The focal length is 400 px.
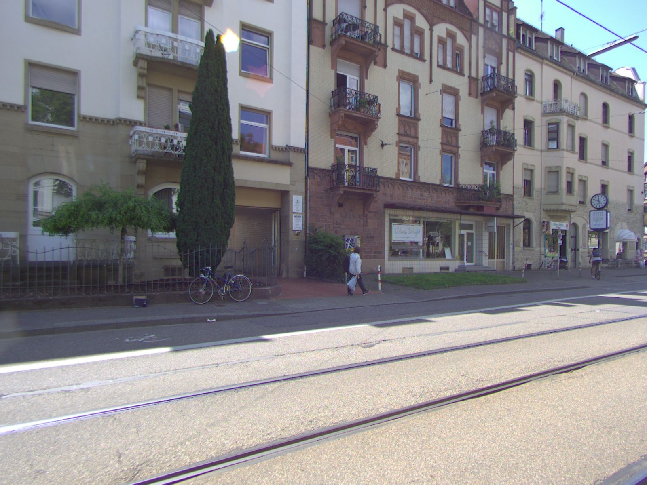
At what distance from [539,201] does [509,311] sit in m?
23.1

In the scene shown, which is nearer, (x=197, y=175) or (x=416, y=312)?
(x=416, y=312)

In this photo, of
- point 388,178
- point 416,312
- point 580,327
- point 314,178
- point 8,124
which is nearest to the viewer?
point 580,327

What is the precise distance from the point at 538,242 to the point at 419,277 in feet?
57.6

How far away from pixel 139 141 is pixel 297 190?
691cm

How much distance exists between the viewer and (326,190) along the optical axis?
1969 centimetres

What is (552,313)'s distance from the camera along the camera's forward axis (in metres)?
9.34

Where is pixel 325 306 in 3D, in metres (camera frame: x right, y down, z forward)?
(0.07, 1.63, 10.44)

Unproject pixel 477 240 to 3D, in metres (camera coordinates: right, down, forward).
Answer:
(10.14, -0.13, 25.95)

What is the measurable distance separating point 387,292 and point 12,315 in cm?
987

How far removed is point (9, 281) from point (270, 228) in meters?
11.8

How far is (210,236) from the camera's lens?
1114 centimetres

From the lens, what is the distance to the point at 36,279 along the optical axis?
35.6ft

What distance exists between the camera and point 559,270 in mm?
25901

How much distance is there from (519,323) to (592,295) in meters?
7.17

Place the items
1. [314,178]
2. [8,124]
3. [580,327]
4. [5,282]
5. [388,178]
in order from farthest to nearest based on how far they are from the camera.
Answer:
[388,178] → [314,178] → [8,124] → [5,282] → [580,327]

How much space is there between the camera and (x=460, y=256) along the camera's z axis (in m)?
25.7

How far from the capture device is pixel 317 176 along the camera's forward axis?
19439 mm

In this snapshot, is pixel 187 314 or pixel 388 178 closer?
pixel 187 314

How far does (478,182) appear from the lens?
24309 mm

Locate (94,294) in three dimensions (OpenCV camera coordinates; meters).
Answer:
(-5.29, 1.17, 9.32)

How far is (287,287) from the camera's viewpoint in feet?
44.3
